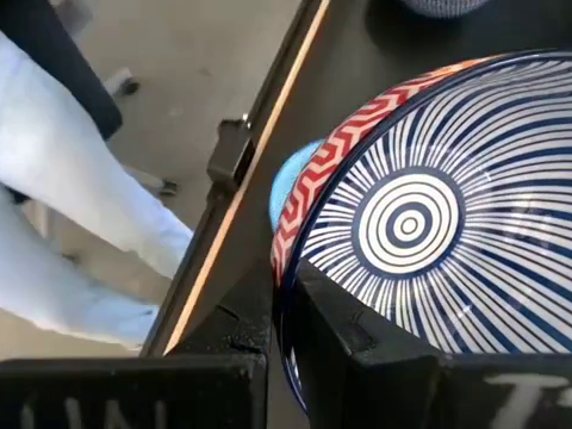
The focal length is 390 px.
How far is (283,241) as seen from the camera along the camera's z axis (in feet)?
0.34

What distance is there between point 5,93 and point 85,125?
12.7 cm

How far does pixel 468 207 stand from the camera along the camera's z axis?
5.73 inches

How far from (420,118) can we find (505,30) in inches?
15.31

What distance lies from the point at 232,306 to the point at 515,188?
115 mm

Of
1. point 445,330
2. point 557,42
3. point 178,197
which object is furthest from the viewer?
point 178,197

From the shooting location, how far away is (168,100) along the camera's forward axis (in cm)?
115.7

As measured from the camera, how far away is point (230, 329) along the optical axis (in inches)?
2.58

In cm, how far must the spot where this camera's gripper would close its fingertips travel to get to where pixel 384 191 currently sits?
5.1

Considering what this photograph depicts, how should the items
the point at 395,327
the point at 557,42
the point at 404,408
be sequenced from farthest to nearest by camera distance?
the point at 557,42, the point at 395,327, the point at 404,408

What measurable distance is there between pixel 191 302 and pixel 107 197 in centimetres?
38.9

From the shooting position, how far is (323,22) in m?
0.41

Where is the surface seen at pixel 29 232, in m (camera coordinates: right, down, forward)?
(-0.443, 0.032, 0.628)

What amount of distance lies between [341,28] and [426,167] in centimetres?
33.2

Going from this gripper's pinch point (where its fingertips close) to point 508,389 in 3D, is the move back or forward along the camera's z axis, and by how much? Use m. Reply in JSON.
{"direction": "back", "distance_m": 0.071}

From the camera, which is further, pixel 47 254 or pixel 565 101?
pixel 47 254

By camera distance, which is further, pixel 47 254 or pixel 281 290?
pixel 47 254

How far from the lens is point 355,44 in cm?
41.2

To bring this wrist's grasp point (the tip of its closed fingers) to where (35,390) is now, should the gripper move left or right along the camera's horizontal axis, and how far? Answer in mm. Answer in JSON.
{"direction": "left", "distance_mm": 24}

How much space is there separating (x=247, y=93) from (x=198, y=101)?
0.15 metres

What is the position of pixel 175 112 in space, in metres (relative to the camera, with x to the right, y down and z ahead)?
(-0.336, -0.309, 1.150)

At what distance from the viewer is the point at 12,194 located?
1.955 feet

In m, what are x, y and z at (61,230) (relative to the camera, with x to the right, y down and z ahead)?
(-0.630, 0.045, 1.030)

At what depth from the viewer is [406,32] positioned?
0.42 m

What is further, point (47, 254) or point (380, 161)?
point (47, 254)

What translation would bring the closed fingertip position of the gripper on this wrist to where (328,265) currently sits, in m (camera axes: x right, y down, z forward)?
(0.014, 0.000, 0.030)

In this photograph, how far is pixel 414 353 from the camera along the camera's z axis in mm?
60
